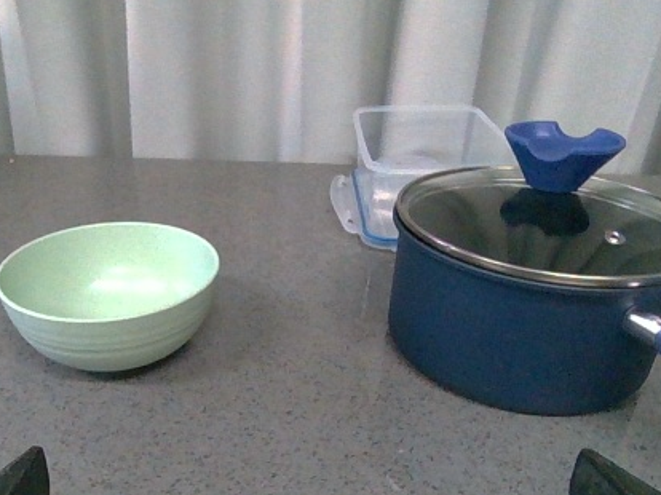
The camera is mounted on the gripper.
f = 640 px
Question: Assuming the fingertips can cover 900 millimetres in a straight line, is the green bowl at x=104, y=297 too far for them to reach? (Y/N)
Answer: N

Question: one word, left or right: which side of the green bowl at x=104, y=297 is the dark blue pot at x=508, y=342 on in the picture?
Answer: right

